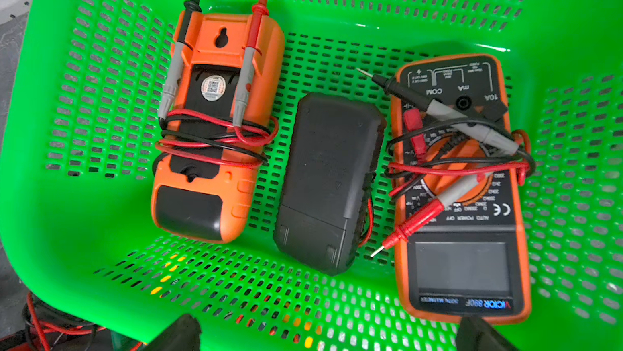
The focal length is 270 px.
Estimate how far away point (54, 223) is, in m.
0.18
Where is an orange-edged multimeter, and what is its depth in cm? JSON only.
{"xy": [204, 173], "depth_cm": 19.7}
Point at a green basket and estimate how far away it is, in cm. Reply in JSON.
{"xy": [598, 13], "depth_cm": 16.0}
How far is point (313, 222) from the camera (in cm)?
19.6
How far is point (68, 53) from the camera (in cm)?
17.8
